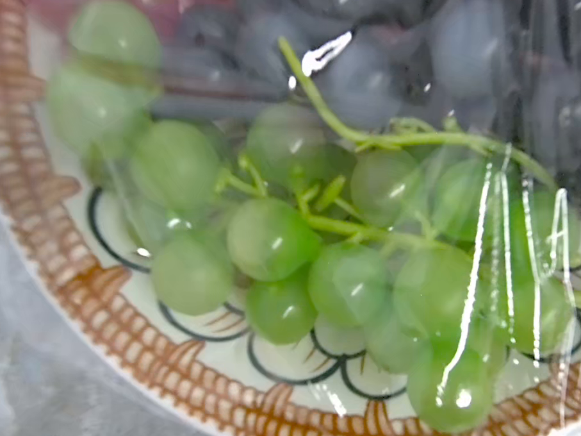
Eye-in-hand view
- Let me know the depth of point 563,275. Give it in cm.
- About 9.0 cm.
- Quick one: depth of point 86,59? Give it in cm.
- Its depth is about 10.5 cm.
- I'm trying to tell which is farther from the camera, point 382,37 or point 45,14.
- It's point 45,14.
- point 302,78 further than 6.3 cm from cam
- Yes
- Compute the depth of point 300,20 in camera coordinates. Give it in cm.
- The camera is 10.4 cm from point 300,20.
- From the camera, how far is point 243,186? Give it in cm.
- The depth is 10.3 cm.
